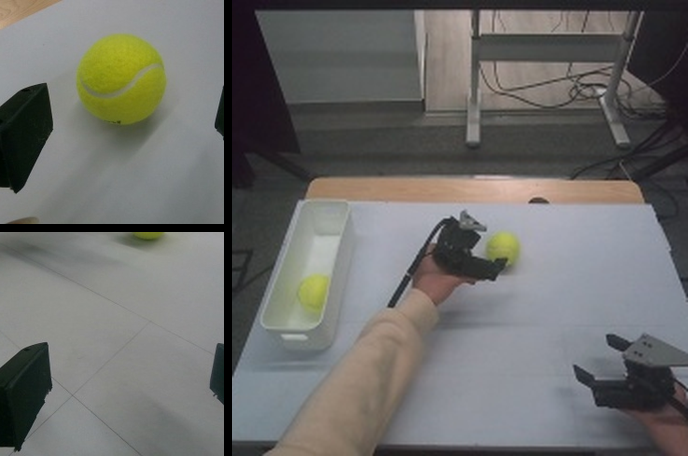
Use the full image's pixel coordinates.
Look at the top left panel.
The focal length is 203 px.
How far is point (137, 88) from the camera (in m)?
0.125
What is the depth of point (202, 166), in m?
0.158
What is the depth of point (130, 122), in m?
0.145
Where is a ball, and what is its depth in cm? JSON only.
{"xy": [122, 76], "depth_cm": 12.2}
